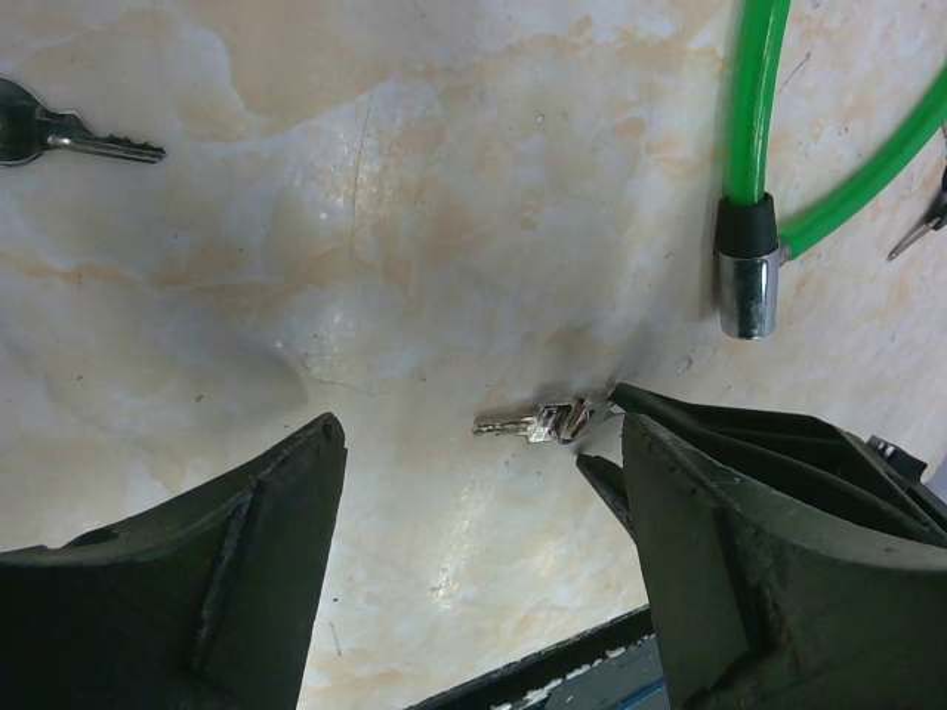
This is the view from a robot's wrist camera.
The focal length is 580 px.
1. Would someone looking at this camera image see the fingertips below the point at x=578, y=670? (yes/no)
no
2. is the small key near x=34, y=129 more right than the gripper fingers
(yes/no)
no
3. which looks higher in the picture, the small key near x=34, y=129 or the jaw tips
the small key near x=34, y=129
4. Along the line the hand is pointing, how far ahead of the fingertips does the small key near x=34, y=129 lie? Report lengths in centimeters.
1.3cm
